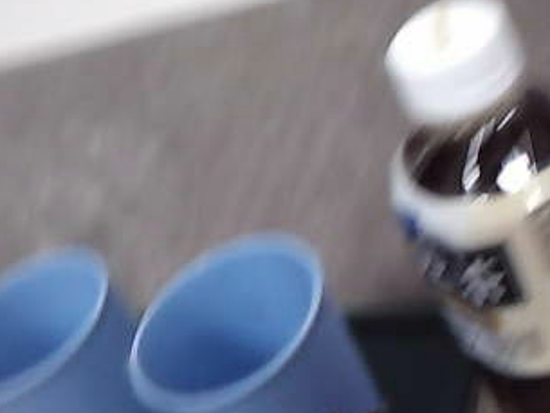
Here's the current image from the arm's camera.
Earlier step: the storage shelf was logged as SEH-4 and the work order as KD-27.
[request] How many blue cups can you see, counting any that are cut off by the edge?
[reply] Two blue cups.
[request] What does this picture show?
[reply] It shows a blurry close view of blue cups and a white-capped bottle of dark liquid in front of a grey-brown surface.
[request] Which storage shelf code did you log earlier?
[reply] SEH-4
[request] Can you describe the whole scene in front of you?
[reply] Blue cups with open tops stand along the lower left, one of them cut off by the edge of the view. On the right is a bottle with a white cap, dark contents and a cream label with a dark patch, with something black beside its lower part. Behind them is a grey-brown surface with a pale area at the top left, and the whole view is blurred.
[request] So how far away from us is the dark bottle at (536,258) in this picture, in centimetres? Just the number.
[reply] 19.2
